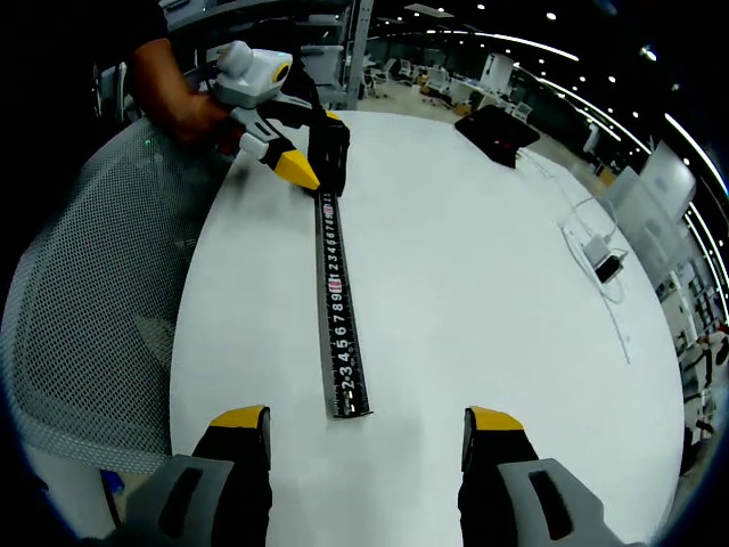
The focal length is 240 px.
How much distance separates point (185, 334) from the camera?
0.162 meters

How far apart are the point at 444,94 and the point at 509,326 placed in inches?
174.63

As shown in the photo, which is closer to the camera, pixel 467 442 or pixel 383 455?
pixel 467 442

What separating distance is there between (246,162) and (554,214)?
0.560 metres

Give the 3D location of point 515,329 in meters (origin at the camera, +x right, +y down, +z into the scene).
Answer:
(0.147, 0.039, 0.203)

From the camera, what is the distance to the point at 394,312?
0.651 ft

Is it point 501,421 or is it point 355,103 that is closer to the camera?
point 501,421

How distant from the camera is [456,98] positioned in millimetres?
2733

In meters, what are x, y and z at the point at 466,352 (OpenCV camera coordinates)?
(0.084, 0.053, 0.186)

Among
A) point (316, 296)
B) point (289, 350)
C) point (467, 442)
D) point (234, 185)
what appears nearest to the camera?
point (467, 442)

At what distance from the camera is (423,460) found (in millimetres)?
137

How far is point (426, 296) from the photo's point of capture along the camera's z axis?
211 millimetres

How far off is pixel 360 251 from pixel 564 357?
0.830ft

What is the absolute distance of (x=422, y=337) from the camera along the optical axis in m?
0.189

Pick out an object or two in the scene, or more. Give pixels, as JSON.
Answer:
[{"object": "grey mesh chair", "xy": [92, 309]}]

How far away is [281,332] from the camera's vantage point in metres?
0.178

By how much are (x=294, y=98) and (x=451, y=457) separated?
0.428 metres

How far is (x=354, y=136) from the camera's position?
0.382 metres
